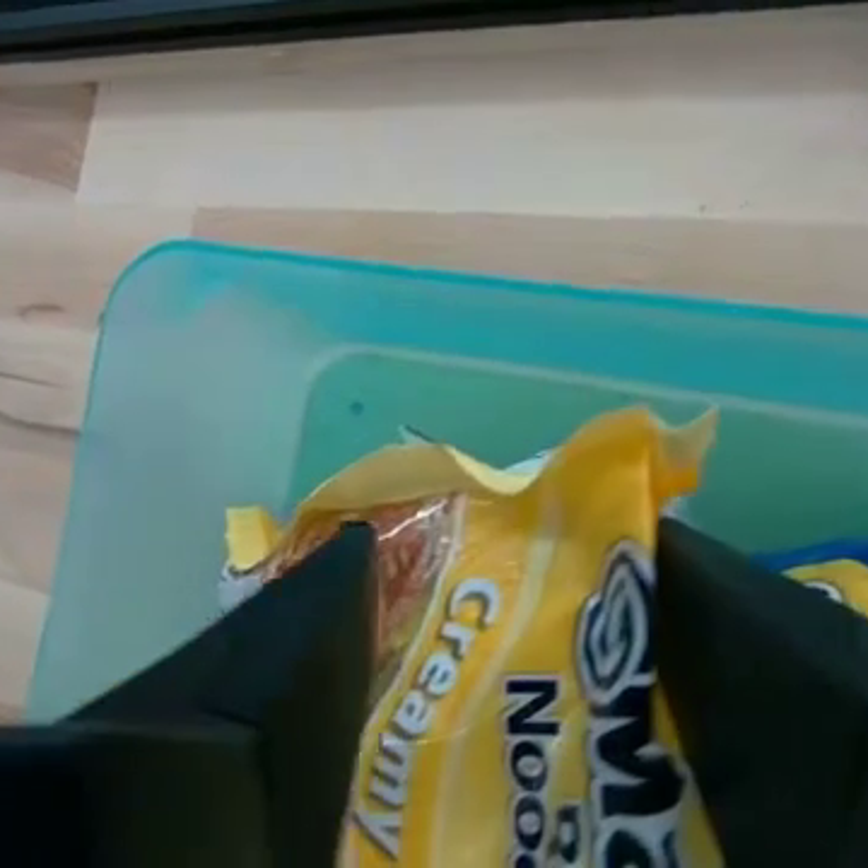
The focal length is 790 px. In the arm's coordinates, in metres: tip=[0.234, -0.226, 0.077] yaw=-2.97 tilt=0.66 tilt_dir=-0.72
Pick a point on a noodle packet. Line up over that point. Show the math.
Noodle packet: at (517, 688)
Spot straight below the gripper: (650, 555)
Gap right in the picture: about 0.002 m
Gap up in the picture: about -0.014 m
Picture right, in the arm's axes = (cos(yaw), sin(yaw)) = (cos(-2.97), sin(-2.97)) = (-0.985, -0.171)
Picture up, in the arm's axes = (-sin(yaw), cos(yaw)) = (0.171, -0.985)
Move = gap right * picture right + gap up * picture up = 0.002 * (-0.985, -0.171) + (-0.014) * (0.171, -0.985) = (-0.004, 0.013) m
Target = tip + move = (0.234, -0.226) + (-0.004, 0.013) = (0.230, -0.213) m
Length of the move = sqrt((-0.004)^2 + 0.013^2) = 0.014 m
Already lined up (within 0.02 m)? 0.014 < 0.02, so yes
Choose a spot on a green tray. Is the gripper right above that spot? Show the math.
Green tray: at (203, 435)
Spot straight below the gripper: (650, 555)
Gap right in the picture: about -0.131 m
Gap up in the picture: about 0.035 m
Picture right, in the arm's axes = (cos(yaw), sin(yaw)) = (cos(-2.97), sin(-2.97)) = (-0.985, -0.171)
Picture up, in the arm's axes = (-sin(yaw), cos(yaw)) = (0.171, -0.985)
Move = gap right * picture right + gap up * picture up = -0.131 * (-0.985, -0.171) + 0.035 * (0.171, -0.985) = (0.135, -0.012) m
Target = tip + move = (0.234, -0.226) + (0.135, -0.012) = (0.369, -0.238) m
Length of the move = sqrt(0.135^2 + (-0.012)^2) = 0.136 m
Lined up (within 0.02 m)? 0.136 >= 0.02, so no
